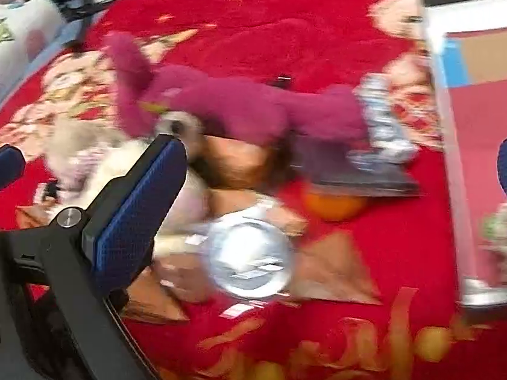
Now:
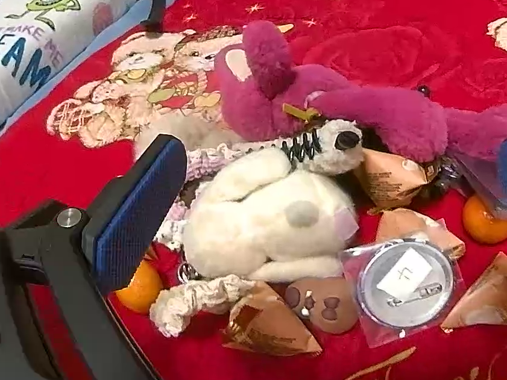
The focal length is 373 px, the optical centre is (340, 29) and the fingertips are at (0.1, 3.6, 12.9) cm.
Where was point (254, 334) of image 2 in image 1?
[127, 302]
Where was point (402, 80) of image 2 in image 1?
[280, 70]
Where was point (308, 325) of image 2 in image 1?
[172, 295]
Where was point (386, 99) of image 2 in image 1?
[224, 89]
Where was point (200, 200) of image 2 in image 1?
[86, 191]
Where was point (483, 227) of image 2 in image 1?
[319, 204]
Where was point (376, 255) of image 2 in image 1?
[215, 230]
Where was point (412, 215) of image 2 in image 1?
[250, 194]
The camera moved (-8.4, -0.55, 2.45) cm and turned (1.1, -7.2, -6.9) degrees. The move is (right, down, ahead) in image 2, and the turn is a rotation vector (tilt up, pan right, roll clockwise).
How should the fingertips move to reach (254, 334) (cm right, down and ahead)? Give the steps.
Match in image 1: (127, 302)
Lens distortion: too large to triangulate
Depth ≈ 13.3 cm
Right of the camera ≈ -4.3 cm
Down from the camera ≈ 15.0 cm
From the fingertips = (right, down, depth) − fingertips = (-4.3, 15.0, 13.3) − (0.1, 3.6, 12.9) = (-4.4, 11.4, 0.4) cm
Between the fingers? no
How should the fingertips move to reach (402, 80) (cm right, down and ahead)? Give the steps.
Match in image 1: (280, 70)
Lens distortion: small
With the camera's turn undone = (280, 70) rotated by (-1.1, 7.2, 6.9) degrees = (322, 72)
Shift in x = 322 − 402 = -80 px
Pixels from centre = 322 − 340 = -18 px
Depth = (focal length × move right − pixels from centre × move ahead) / shift = (373 × (-8.4) − (-18) × 2.45) / (-80) = (-3133.2 − (-44.1)) / (-80) = -3089.1 / (-80) = 38.6 cm
Right of the camera = (x − centre x) × depth / focal length = (402 − 340) × 38.6 / 373 = 6.4 cm
Down from the camera = (y − centre y) × depth / focal length = (80 − 29) × 38.6 / 373 = 5.3 cm
From the fingertips = (right, down, depth) − fingertips = (6.4, 5.3, 38.6) − (0.1, 3.6, 12.9) = (6.3, 1.7, 25.7) cm
Between the fingers? no
